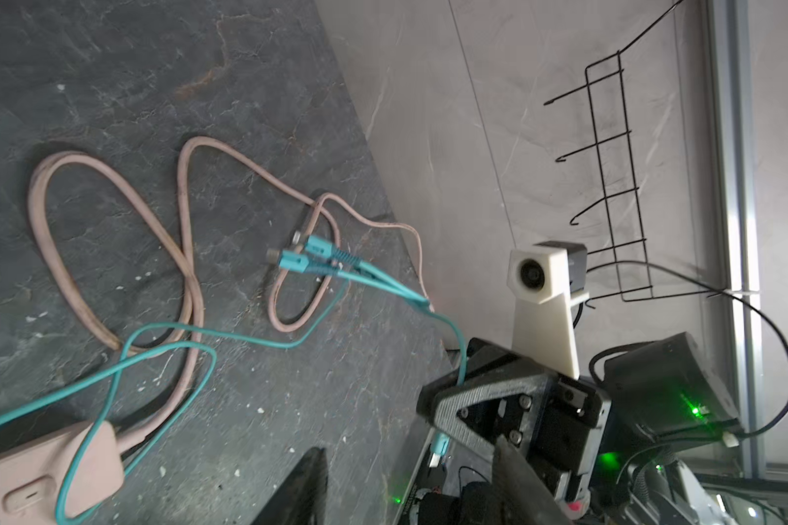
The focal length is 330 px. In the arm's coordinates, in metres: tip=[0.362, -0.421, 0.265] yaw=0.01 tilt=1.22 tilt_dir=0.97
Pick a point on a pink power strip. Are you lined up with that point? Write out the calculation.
Pink power strip: at (18, 479)
Going straight down, the gripper lands at: (110, 451)
Error right in the picture: about -0.035 m
Error up in the picture: about -0.011 m
Picture right, in the arm's axes = (cos(yaw), sin(yaw)) = (cos(0.01), sin(0.01)) = (1.000, 0.010)
Picture up, in the arm's axes = (-sin(yaw), cos(yaw)) = (-0.010, 1.000)
Move = error right * picture right + error up * picture up = -0.035 * (1.000, 0.010) + (-0.011) * (-0.010, 1.000) = (-0.035, -0.011) m
Target = tip + move = (0.362, -0.421) + (-0.035, -0.011) = (0.327, -0.432) m
Distance to move = sqrt((-0.035)^2 + (-0.011)^2) = 0.037 m
Lined up (within 0.02 m)? 0.037 >= 0.02, so no
